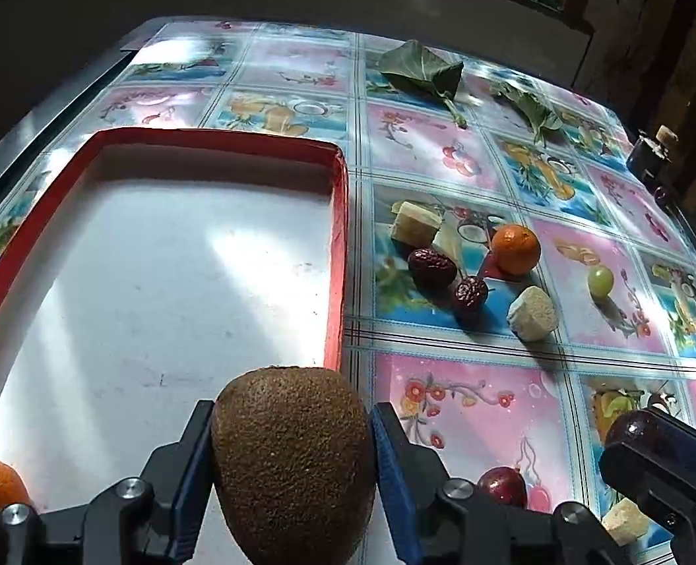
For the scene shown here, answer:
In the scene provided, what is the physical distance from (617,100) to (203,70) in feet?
5.094

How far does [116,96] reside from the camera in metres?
0.367

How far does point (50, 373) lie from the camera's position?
0.169 m

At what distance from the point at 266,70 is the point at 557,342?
1.376ft

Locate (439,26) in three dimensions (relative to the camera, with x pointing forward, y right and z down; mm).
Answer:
(1122, 326, -839)

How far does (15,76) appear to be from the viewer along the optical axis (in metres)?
0.993

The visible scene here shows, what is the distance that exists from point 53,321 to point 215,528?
149 millimetres

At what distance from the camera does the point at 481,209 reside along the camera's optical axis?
1.059 ft

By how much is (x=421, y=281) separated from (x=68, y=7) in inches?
58.36

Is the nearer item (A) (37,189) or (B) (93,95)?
(A) (37,189)

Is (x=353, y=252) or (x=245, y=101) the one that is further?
(x=245, y=101)

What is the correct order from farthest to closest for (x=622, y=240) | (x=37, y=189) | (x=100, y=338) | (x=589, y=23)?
(x=589, y=23) → (x=622, y=240) → (x=37, y=189) → (x=100, y=338)

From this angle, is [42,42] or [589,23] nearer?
[42,42]

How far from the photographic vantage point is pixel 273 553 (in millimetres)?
86

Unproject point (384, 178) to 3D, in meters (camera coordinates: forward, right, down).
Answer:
(0.323, 0.031, -0.084)

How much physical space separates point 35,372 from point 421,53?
0.571 metres

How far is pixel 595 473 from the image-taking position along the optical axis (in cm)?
19.4

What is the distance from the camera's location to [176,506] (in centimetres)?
6.9

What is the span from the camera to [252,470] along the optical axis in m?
0.090

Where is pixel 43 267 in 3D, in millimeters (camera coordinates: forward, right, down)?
(209, -194, -12)

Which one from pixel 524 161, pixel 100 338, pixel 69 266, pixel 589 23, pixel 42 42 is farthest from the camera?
pixel 589 23

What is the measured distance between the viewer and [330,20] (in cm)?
110.1

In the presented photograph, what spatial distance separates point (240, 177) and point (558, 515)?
285 mm
